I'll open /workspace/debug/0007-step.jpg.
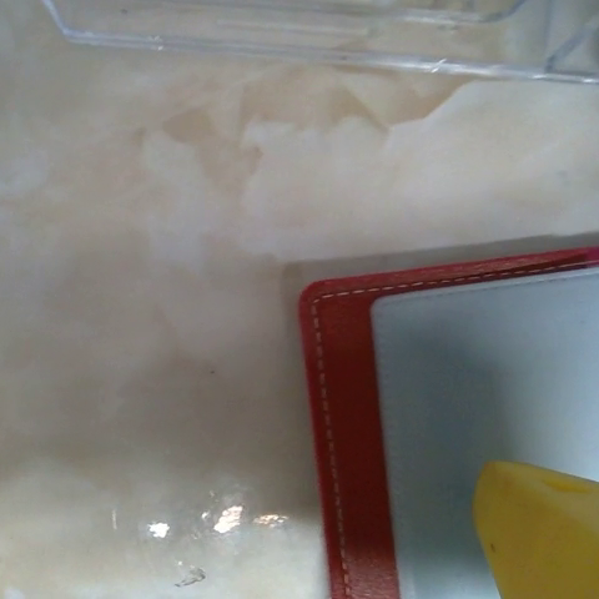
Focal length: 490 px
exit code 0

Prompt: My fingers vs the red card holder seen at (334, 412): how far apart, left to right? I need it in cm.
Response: About 2.2 cm to the right, I think.

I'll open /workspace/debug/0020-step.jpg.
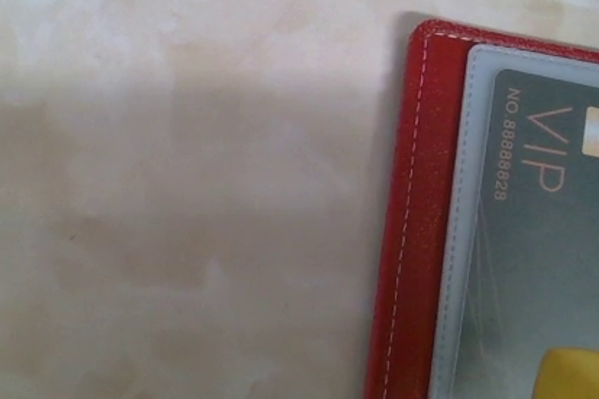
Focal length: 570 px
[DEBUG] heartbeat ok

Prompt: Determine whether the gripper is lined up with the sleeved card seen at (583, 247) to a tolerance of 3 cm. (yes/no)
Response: no

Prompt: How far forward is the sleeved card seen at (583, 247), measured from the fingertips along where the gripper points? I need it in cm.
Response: About 3.4 cm, forward only.

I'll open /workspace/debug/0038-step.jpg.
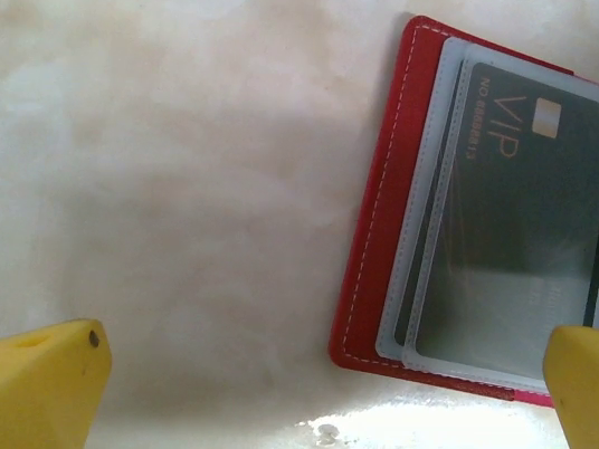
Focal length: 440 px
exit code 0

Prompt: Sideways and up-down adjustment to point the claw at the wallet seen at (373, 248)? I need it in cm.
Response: About 1.3 cm to the right and 0.2 cm up.

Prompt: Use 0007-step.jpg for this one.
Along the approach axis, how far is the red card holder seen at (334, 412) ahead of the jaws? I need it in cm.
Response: 1.6 cm.

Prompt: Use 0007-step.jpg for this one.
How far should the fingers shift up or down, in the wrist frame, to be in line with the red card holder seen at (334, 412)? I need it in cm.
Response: 0.5 cm up.

